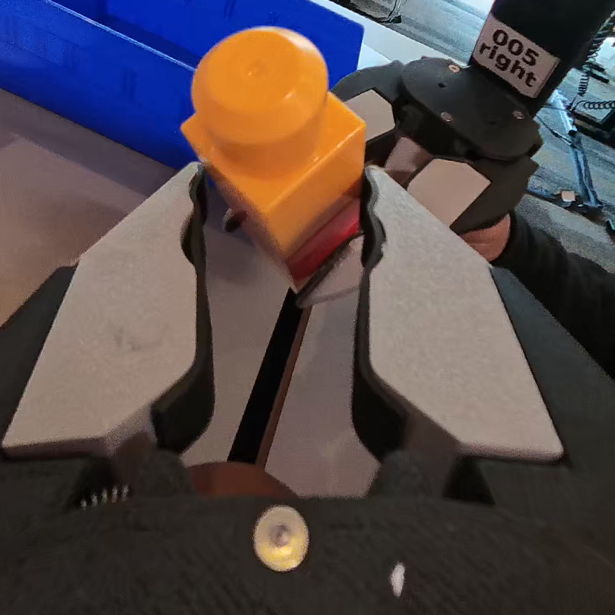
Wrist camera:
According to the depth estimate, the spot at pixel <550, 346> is 8 cm from the camera.
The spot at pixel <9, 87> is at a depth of 34 cm.
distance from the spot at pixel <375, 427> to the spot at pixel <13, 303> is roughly 26 cm
